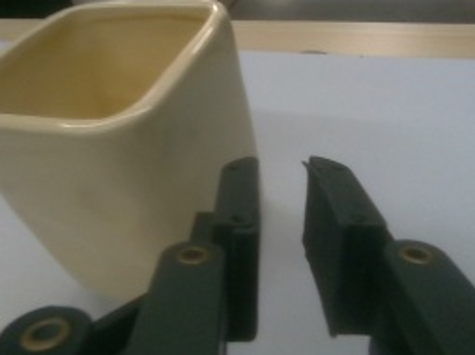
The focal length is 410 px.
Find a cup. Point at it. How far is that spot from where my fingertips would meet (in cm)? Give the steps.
Where the fingertips would meet: at (278, 186), depth ~ 11.2 cm
Cup: at (79, 88), depth ~ 18.1 cm
Forward = object depth - fingertip depth = 18.1 - 11.2 = 6.9 cm
Right of the fingertips ~ -8.3 cm
Down from the fingertips ~ -3.9 cm
Straight-line distance = sqrt(forward**2 + right**2 + down**2) = sqrt(6.9**2 + (-8.3)**2 + (-3.9)**2) = 11.5 cm
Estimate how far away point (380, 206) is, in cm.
20.7
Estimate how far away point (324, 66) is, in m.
0.309
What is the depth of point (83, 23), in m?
0.173
